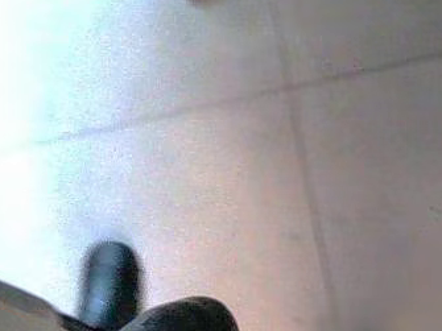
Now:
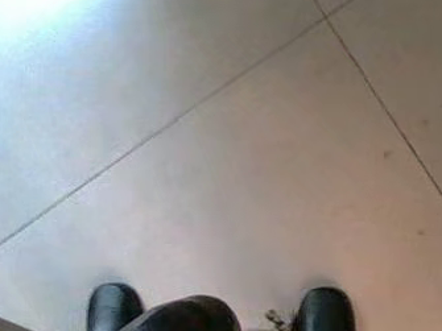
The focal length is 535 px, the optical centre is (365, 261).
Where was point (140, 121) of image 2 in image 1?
[83, 114]
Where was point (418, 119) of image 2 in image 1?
[335, 216]
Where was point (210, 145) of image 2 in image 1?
[138, 162]
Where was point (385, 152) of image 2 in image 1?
[294, 234]
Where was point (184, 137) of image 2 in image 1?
[117, 145]
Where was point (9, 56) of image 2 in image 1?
out of view
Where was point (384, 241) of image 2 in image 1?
[261, 315]
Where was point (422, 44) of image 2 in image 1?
[366, 150]
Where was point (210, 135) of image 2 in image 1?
[142, 153]
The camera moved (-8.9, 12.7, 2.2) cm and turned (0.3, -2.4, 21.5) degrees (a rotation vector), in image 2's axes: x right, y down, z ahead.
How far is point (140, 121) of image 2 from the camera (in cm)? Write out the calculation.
In image 1: (83, 114)
Lens distortion: small
Without the rotation = (83, 114) rotated by (-0.3, 2.4, -21.5) degrees = (78, 227)
Parallax in y = 227 - 121 = 106 px
Pixels from centre = 227 - 261 = -34 px
Depth = (focal length × move down - pixels from centre × move ahead) / parallax = (535 × 12.7 - (-34) × 2.2) / 106 = (6794.5 - (-74.8)) / 106 = 6869.3 / 106 = 64.8 cm
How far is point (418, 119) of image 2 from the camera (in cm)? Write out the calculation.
In image 1: (335, 216)
Lens distortion: small
Without the rotation = (335, 216) rotated by (-0.3, 2.4, -21.5) degrees = (343, 229)
Parallax in y = 229 - 119 = 110 px
Pixels from centre = 229 - 261 = -32 px
Depth = (focal length × move down - pixels from centre × move ahead) / parallax = (535 × 12.7 - (-32) × 2.2) / 110 = (6794.5 - (-70.4)) / 110 = 6864.9 / 110 = 62.4 cm
